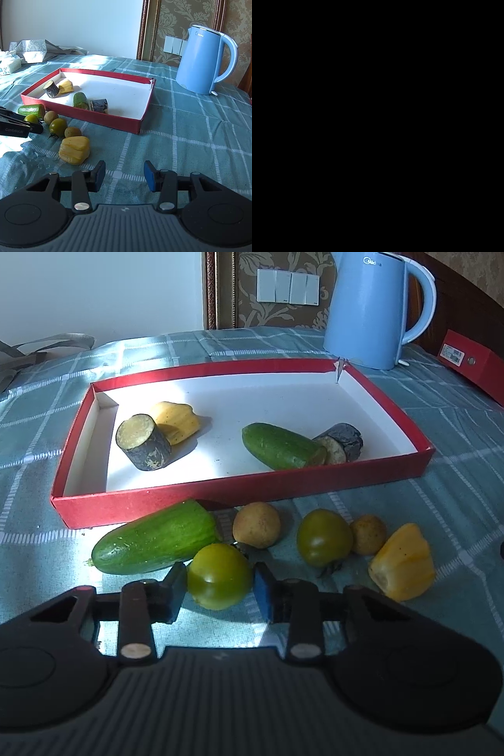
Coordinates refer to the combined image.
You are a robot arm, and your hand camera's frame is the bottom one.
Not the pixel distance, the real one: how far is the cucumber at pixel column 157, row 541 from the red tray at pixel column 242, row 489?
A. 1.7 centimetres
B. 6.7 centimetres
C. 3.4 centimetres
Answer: B
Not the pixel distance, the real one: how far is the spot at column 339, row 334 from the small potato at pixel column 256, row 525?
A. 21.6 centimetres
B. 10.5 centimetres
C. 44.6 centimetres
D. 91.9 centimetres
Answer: C
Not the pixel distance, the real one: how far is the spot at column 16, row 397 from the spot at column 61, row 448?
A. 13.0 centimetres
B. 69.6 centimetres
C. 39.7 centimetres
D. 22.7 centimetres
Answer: D
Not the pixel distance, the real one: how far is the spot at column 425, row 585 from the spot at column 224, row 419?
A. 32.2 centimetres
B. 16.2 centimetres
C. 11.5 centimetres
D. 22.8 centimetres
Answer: D
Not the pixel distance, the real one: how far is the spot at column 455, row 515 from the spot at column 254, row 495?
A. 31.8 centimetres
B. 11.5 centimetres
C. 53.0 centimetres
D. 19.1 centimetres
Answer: D
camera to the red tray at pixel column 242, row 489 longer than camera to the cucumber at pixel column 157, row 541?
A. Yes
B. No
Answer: A
